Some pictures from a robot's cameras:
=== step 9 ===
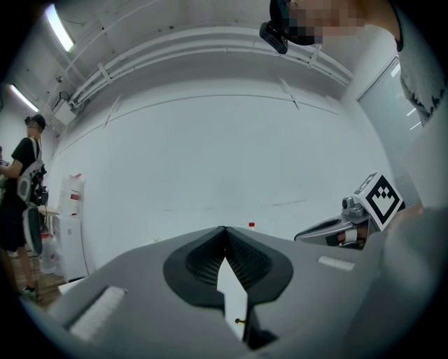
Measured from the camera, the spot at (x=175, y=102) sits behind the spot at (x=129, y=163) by 17.2 centimetres.
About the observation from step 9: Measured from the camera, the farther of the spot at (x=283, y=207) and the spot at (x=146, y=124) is the spot at (x=146, y=124).
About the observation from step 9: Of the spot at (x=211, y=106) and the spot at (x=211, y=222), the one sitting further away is the spot at (x=211, y=106).
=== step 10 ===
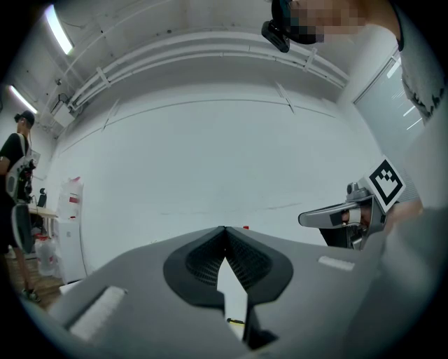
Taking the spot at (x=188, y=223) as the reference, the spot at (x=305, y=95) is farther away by 51.0 centimetres.
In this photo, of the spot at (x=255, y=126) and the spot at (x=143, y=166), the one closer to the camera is the spot at (x=143, y=166).
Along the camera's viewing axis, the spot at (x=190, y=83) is 109.0 centimetres out.
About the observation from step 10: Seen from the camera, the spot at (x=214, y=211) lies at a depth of 65.0 centimetres.
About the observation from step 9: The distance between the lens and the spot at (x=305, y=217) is 61.2 centimetres.
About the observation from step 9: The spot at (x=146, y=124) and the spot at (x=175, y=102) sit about 35.8 centimetres from each other.
